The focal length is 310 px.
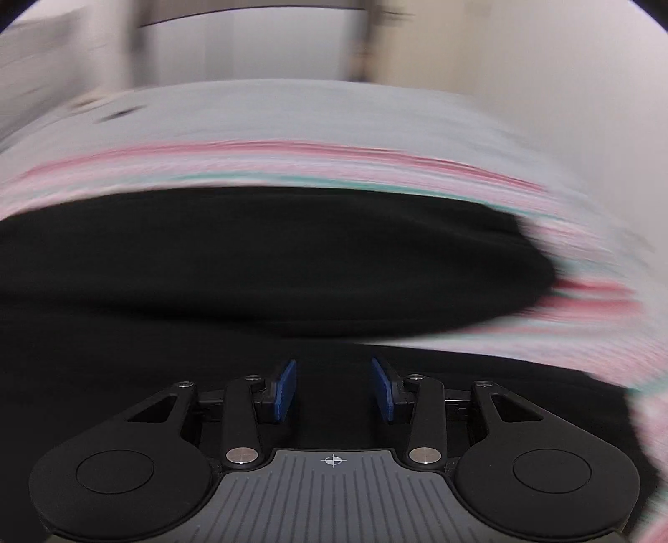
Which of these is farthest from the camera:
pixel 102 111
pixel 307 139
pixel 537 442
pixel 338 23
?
pixel 338 23

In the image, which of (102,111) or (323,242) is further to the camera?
(102,111)

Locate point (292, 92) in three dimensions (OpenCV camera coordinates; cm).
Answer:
(-13.2, -58.8, 80.1)

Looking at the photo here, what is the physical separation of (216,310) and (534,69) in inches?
78.33

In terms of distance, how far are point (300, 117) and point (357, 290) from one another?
1.707 feet

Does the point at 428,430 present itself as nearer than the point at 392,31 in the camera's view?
Yes

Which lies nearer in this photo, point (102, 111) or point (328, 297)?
point (328, 297)

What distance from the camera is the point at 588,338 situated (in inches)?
7.68

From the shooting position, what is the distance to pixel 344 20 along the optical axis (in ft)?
4.487

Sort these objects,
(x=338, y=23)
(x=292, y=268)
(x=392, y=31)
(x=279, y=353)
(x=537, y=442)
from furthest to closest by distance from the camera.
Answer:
1. (x=392, y=31)
2. (x=338, y=23)
3. (x=292, y=268)
4. (x=279, y=353)
5. (x=537, y=442)

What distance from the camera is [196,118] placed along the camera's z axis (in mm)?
561

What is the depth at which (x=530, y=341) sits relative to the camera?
0.191 meters

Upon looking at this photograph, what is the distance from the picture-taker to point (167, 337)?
0.152m

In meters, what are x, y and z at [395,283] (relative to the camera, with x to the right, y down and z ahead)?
(0.037, -0.001, 0.192)

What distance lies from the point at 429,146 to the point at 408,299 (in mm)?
420

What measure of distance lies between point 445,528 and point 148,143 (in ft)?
2.040

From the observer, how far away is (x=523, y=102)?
133.0 cm

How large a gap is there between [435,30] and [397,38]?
32.0 cm

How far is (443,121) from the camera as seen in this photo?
0.661 m

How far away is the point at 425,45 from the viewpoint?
5.824 ft

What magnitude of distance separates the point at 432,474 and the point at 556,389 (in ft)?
0.477

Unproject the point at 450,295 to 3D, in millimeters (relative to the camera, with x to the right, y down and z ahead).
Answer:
(74, 6, 190)

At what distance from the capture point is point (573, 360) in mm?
178
